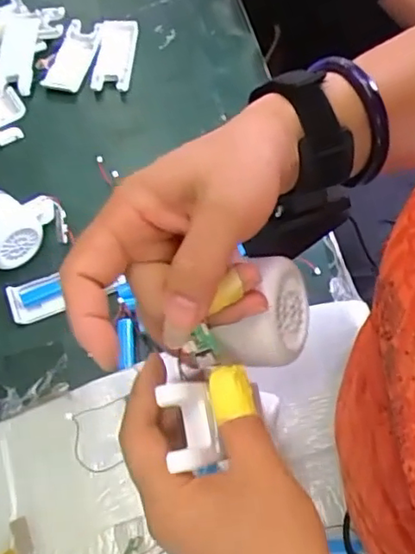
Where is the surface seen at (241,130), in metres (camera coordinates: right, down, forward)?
(0.016, -0.067, 0.281)

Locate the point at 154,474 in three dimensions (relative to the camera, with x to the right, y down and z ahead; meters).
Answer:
(-0.024, 0.088, 0.261)

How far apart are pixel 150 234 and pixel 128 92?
0.474 meters

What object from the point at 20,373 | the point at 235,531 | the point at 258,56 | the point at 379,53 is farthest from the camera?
the point at 258,56

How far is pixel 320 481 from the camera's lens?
46.5 cm

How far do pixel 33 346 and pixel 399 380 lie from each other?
0.397 meters

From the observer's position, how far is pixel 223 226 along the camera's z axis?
9.64 inches

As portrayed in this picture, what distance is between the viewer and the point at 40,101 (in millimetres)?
694

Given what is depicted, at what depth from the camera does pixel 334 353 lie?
1.722ft

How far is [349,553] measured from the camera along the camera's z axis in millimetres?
422

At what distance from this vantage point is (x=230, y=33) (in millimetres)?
722

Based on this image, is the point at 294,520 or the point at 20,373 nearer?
the point at 294,520

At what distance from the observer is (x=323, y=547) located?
25.2 cm

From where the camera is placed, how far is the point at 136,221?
0.259m

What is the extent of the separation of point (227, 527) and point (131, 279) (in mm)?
118

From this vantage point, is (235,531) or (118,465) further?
(118,465)

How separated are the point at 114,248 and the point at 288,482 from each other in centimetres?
13.0

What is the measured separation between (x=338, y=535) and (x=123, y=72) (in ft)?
1.761

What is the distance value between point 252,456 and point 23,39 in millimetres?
630

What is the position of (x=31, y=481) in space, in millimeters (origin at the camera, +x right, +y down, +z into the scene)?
(-143, 167, 485)

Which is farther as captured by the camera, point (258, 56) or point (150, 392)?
point (258, 56)

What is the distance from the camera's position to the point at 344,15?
2.575ft

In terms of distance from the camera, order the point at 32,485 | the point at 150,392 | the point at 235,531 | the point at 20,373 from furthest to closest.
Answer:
the point at 20,373 > the point at 32,485 > the point at 150,392 > the point at 235,531
